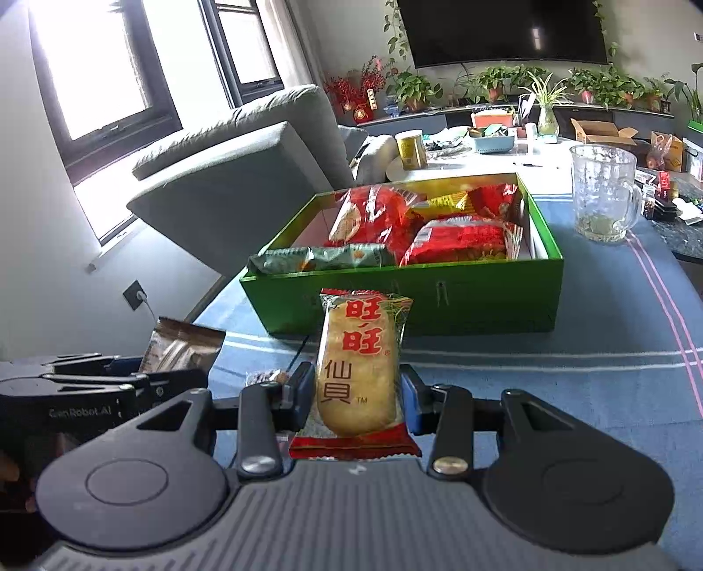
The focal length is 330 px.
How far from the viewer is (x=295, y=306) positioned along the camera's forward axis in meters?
0.288

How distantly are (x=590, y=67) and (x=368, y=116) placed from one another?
1870mm

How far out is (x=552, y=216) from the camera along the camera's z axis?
14.43 inches

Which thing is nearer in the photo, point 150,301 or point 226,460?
point 226,460

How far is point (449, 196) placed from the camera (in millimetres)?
353

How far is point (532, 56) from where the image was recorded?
1668 millimetres

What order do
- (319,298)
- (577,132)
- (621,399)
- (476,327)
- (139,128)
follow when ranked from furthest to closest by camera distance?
(577,132), (139,128), (319,298), (476,327), (621,399)

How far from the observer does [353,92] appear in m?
2.127

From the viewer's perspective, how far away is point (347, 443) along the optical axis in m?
0.108

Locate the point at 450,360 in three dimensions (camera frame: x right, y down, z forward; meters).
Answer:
(0.073, 0.053, 0.239)

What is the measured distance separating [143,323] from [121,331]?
0.357 ft

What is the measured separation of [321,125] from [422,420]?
0.683 meters

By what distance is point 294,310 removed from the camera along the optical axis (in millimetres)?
292

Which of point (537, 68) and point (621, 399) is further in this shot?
point (537, 68)

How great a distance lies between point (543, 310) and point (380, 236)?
0.619ft

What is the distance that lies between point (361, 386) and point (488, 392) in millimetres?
128

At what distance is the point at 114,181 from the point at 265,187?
896mm

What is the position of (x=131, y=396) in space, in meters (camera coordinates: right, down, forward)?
(-0.098, 0.046, 0.113)

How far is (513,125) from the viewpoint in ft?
3.420

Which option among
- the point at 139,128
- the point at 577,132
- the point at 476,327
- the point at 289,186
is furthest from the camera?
the point at 577,132

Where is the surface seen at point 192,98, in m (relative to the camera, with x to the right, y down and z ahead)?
(-0.880, -1.043, 1.374)

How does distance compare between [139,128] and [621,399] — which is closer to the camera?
[621,399]

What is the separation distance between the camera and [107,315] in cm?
89.6
